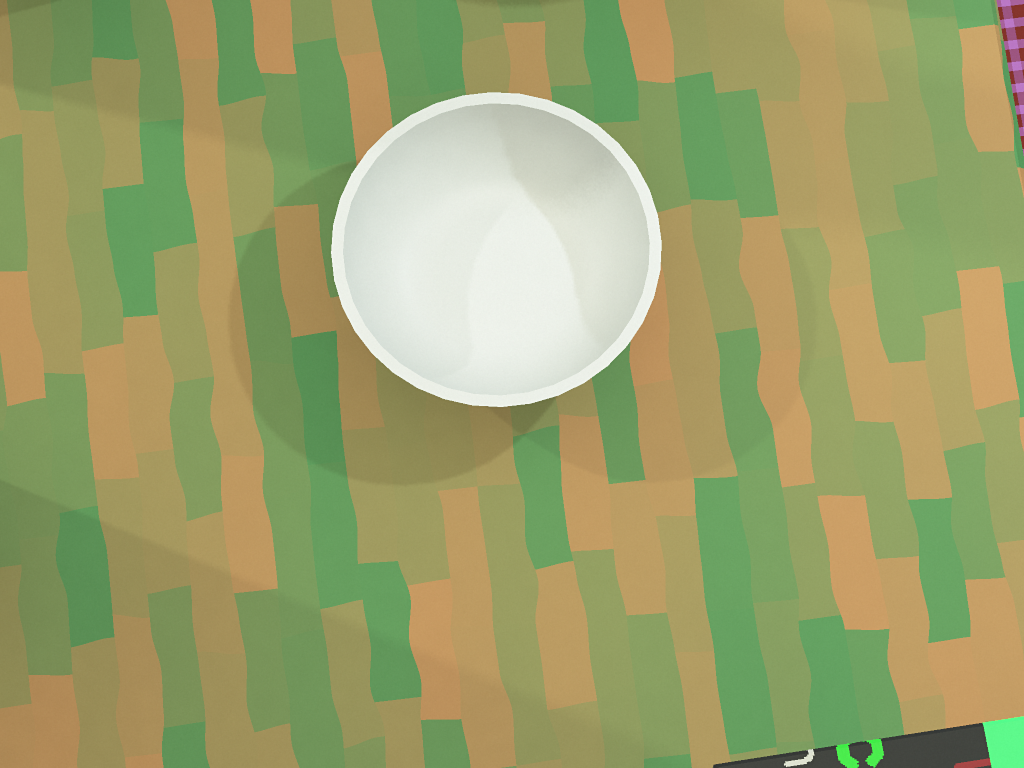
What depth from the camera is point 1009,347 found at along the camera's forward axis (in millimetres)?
979

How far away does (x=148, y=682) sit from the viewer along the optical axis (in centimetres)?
95.6

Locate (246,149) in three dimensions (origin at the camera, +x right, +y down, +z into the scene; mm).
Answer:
(-70, -61, 995)

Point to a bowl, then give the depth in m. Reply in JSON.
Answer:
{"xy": [496, 249], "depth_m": 0.983}

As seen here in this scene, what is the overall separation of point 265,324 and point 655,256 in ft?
0.340

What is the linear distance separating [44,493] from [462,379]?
11.1 cm

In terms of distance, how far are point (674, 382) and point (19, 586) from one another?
175 millimetres

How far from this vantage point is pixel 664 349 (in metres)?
0.979

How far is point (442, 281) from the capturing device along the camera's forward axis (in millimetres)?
980

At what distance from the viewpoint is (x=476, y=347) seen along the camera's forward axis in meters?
0.975

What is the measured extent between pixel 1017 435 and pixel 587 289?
0.382 ft

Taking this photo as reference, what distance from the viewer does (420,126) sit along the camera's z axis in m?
0.971

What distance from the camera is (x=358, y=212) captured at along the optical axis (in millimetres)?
969

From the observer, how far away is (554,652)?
958 millimetres

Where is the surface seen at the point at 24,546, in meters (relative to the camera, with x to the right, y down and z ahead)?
(-0.124, 0.041, 0.965)
